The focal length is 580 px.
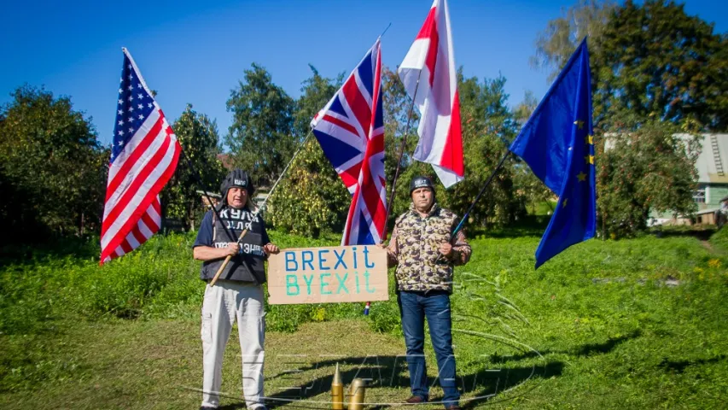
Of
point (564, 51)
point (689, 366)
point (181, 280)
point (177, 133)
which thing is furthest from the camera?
point (564, 51)

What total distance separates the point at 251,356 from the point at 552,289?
7813 millimetres

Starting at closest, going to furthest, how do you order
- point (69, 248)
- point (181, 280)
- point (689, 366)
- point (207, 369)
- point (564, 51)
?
point (207, 369) < point (689, 366) < point (181, 280) < point (69, 248) < point (564, 51)

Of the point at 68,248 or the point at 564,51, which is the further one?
the point at 564,51

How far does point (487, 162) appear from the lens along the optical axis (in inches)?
1225

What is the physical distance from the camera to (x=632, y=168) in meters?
27.1

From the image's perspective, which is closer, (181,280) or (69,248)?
(181,280)

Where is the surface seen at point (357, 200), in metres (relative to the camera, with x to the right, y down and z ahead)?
(-0.08, -0.05, 6.46)

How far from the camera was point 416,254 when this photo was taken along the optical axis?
5.23 meters

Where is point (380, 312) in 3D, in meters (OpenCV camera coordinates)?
(0.25, 1.65, 8.99)

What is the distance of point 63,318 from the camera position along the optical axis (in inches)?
361

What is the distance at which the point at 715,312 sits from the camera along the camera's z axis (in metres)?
8.39

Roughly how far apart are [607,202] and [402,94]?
47.0ft

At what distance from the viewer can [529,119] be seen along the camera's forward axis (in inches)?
231

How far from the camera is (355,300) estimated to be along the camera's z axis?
5.40 metres

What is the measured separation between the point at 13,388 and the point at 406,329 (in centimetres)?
401

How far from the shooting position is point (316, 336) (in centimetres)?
835

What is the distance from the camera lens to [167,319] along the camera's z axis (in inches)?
370

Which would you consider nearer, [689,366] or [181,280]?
[689,366]

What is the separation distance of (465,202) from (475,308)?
21824 millimetres

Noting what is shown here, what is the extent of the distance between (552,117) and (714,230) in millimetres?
30567

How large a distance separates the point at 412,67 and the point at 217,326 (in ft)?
10.9

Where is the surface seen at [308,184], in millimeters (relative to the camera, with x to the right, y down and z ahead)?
(-2443, -883, 25641)
